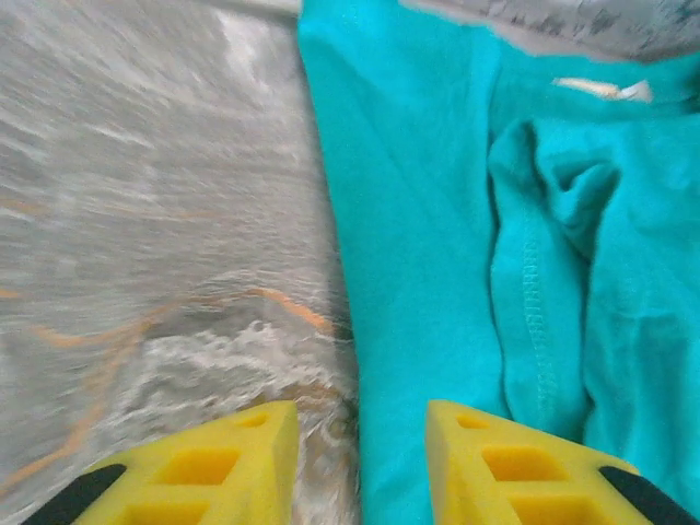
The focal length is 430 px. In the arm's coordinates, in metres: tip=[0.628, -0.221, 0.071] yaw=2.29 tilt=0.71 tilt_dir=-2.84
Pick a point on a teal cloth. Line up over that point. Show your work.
Teal cloth: pixel (516, 210)
Where the gripper would land: (321, 403)
Offset right in the picture ≈ 0.067 m
Offset up in the picture ≈ 0.063 m
Picture right, in the arm's axes = (cos(yaw), sin(yaw)) = (cos(2.29), sin(2.29)) = (-0.659, 0.752)
Picture up, in the arm's axes = (-sin(yaw), cos(yaw)) = (-0.752, -0.659)
Move = offset right × picture right + offset up × picture up = 0.067 × (-0.659, 0.752) + 0.063 × (-0.752, -0.659) = (-0.092, 0.009) m
New position = tip + move = (0.628, -0.221) + (-0.092, 0.009) = (0.536, -0.212) m
Distance to move = √((-0.092)² + 0.009²) = 0.092 m
Lined up before the move (within 0.02 m)? 0.092 ≥ 0.02, so no
